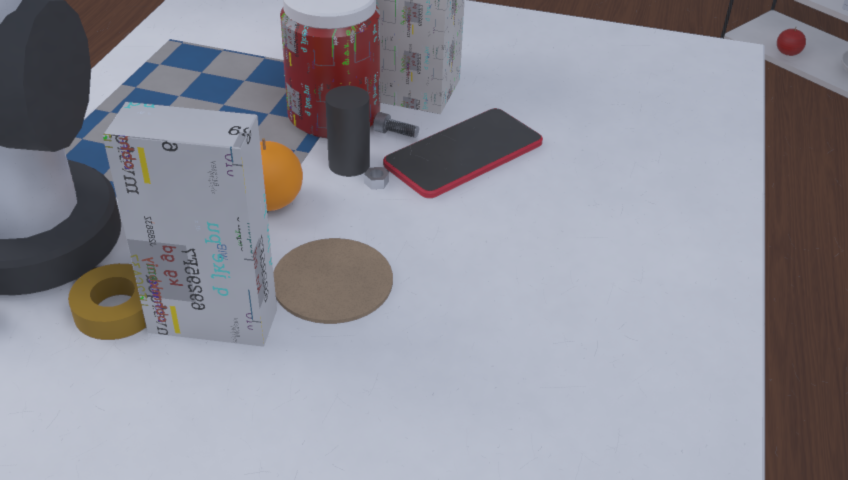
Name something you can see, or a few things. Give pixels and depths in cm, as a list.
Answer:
- nut (376,178): 83.0 cm
- bolt (393,125): 89.0 cm

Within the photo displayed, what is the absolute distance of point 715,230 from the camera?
2.640 ft

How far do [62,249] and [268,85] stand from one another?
0.318m

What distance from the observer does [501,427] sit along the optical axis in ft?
2.097

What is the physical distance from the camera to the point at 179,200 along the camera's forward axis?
1.996 ft

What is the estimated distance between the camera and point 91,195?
76.1cm

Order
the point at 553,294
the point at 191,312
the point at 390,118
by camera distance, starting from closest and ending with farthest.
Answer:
1. the point at 191,312
2. the point at 553,294
3. the point at 390,118

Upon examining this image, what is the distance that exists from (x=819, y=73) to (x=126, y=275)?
77.61 inches

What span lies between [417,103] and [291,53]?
0.472 ft

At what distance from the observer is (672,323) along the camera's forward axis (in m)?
0.719

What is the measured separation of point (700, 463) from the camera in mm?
621

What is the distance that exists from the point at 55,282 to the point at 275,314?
171 millimetres

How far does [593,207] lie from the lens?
82.4cm

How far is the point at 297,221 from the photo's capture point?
79.9cm

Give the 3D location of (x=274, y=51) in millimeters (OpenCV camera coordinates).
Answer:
(-160, -201, 1014)

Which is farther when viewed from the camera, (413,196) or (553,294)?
(413,196)

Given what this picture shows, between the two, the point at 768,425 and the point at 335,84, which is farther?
the point at 768,425

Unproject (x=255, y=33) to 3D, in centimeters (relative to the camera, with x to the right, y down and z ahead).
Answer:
(-18.5, -22.7, 104.3)
